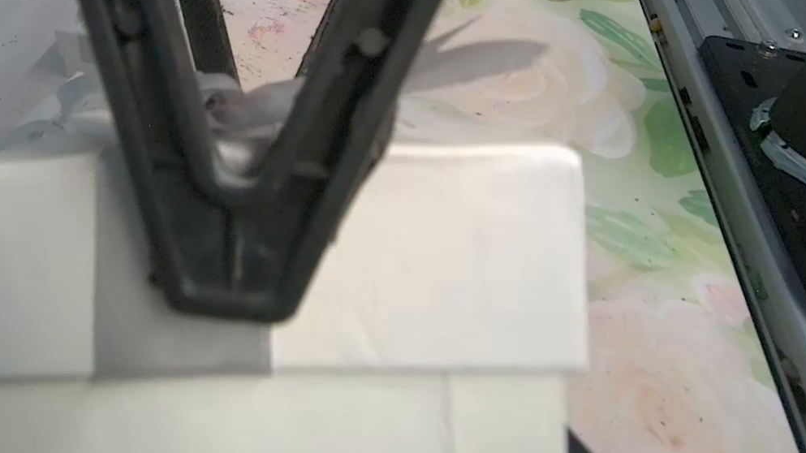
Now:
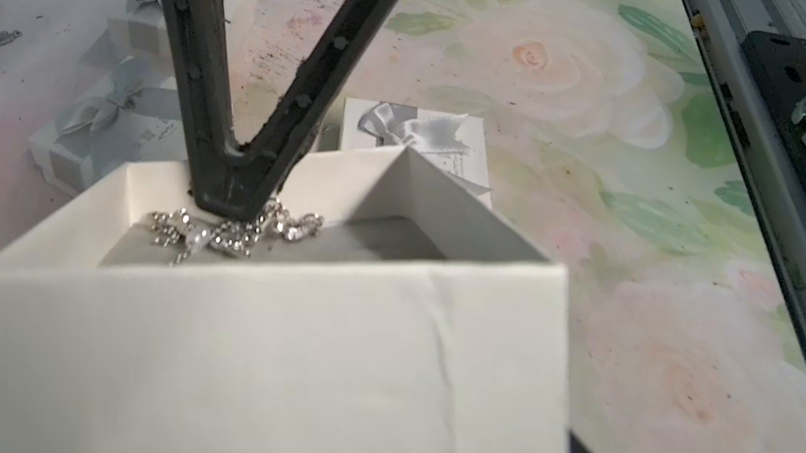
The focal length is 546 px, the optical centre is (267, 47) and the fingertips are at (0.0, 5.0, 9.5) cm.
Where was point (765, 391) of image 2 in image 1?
[736, 413]
